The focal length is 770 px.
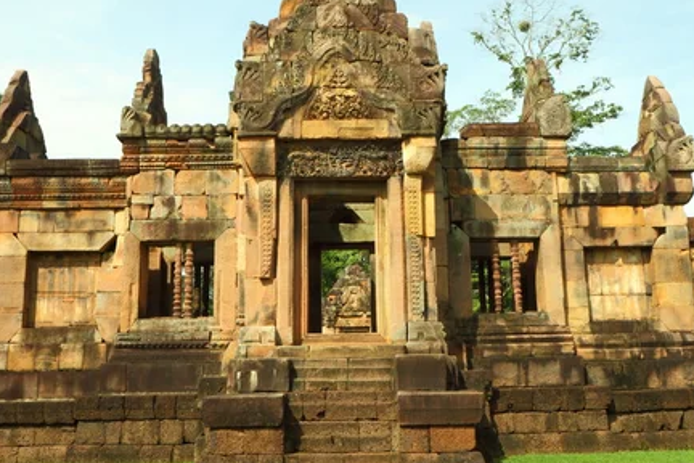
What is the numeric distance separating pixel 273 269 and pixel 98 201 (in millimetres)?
4000

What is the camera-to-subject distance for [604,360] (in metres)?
12.4

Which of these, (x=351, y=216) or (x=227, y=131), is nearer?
(x=227, y=131)

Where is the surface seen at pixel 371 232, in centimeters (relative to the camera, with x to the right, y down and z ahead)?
(48, 1, 1482)

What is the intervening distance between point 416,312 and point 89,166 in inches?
248

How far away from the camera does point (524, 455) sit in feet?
35.1

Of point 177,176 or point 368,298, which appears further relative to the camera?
point 368,298

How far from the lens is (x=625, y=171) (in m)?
13.2

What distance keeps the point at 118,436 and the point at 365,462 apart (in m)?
4.22

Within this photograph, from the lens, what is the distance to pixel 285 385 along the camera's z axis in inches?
393

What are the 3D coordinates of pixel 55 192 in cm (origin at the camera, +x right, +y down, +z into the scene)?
(-492, -67, 1321)

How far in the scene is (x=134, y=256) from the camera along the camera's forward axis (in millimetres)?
12838

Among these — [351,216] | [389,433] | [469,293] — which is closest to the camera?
[389,433]

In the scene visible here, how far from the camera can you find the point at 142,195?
42.4 feet

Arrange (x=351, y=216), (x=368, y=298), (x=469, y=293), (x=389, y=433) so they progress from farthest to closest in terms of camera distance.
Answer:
(x=368, y=298), (x=351, y=216), (x=469, y=293), (x=389, y=433)

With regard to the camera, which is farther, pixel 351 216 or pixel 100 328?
pixel 351 216

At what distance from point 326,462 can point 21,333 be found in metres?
6.67

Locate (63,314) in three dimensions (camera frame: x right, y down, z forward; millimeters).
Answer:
(-4788, 1398, 13220)

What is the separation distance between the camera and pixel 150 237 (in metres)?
12.8

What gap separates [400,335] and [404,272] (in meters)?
0.89

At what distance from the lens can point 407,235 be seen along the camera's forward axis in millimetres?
10951

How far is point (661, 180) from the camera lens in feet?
42.8

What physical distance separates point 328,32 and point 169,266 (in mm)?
5763
